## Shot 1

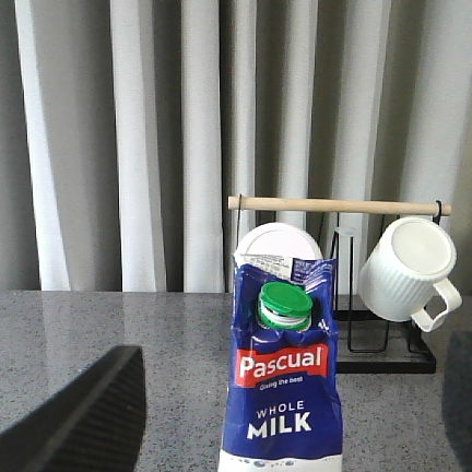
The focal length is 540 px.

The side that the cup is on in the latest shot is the right.
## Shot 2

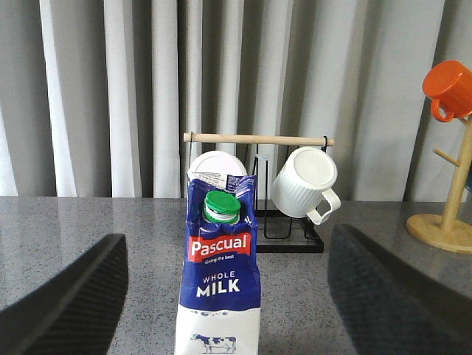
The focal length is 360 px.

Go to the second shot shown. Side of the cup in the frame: right.
